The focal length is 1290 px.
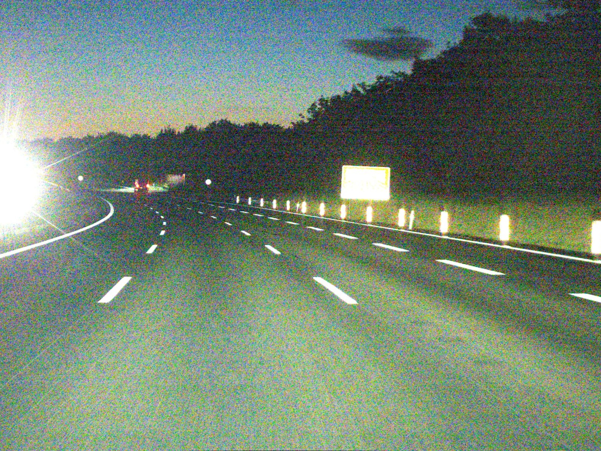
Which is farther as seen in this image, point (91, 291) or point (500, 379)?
point (91, 291)

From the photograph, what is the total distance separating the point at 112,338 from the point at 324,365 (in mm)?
3120

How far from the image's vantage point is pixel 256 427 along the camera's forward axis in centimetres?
878

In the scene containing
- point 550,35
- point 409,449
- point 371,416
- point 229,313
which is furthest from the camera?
point 550,35

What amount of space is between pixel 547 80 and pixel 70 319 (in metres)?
48.3

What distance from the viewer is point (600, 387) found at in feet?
35.8

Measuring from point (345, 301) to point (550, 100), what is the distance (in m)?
42.1

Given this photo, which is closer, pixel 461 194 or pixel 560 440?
pixel 560 440

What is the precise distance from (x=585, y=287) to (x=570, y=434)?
14.9 meters

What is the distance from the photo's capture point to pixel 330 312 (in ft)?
58.0

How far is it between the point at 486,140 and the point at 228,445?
60919 millimetres

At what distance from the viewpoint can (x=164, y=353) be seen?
42.0 ft

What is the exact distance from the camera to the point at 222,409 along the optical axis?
9578 millimetres

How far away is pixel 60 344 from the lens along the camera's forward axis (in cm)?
1339

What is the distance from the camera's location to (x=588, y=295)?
20901mm

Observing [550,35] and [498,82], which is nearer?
[550,35]

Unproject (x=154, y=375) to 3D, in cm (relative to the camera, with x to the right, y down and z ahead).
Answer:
(-127, 130, 1125)

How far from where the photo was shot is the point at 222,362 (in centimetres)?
1216

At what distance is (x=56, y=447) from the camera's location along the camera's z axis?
312 inches

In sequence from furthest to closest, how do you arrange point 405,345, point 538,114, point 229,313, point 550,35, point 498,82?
point 498,82 → point 550,35 → point 538,114 → point 229,313 → point 405,345

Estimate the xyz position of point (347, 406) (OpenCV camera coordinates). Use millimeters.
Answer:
(354, 1345, 9645)

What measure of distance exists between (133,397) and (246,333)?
485 cm

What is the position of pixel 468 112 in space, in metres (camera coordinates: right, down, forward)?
(10.32, -6.92, 79.31)
